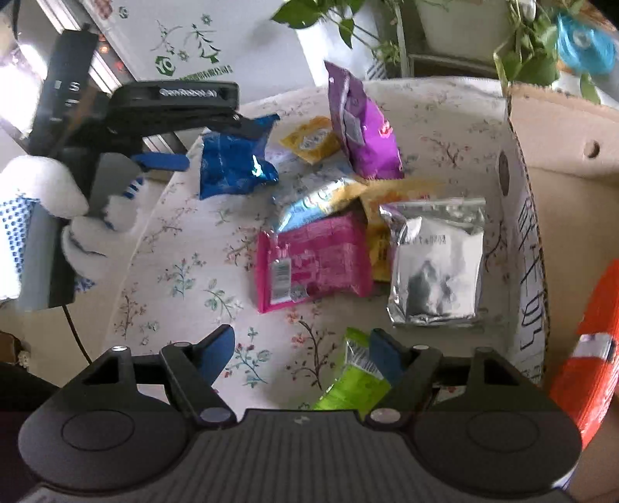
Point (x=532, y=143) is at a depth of 158 millimeters.
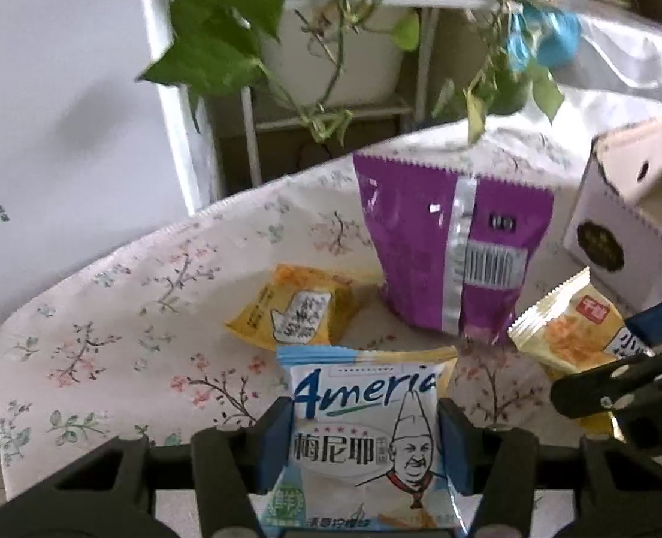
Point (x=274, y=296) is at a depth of 250 millimeters.
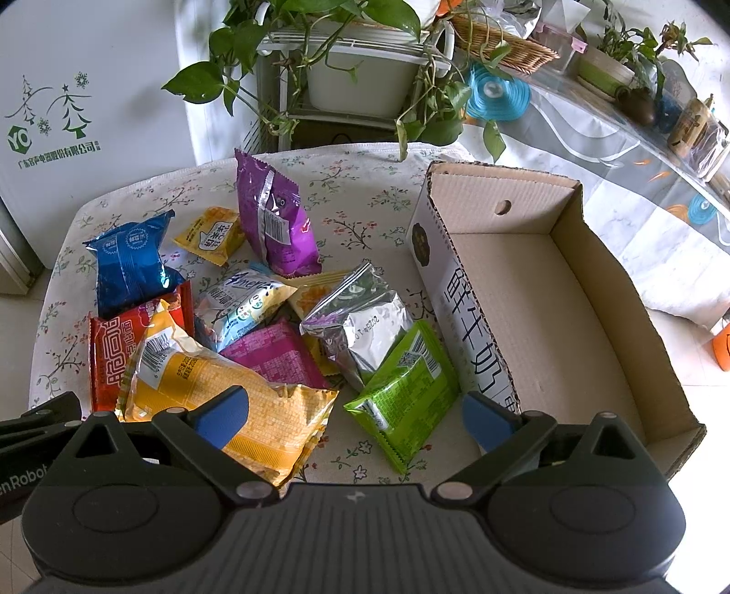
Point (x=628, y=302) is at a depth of 247 millimeters.
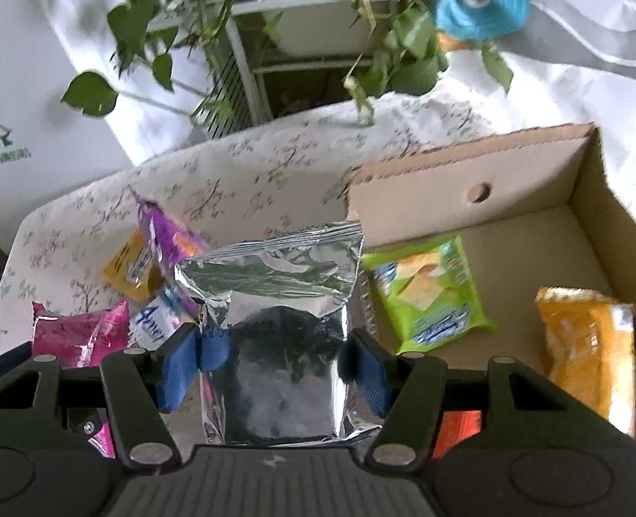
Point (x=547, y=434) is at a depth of 60 millimeters.
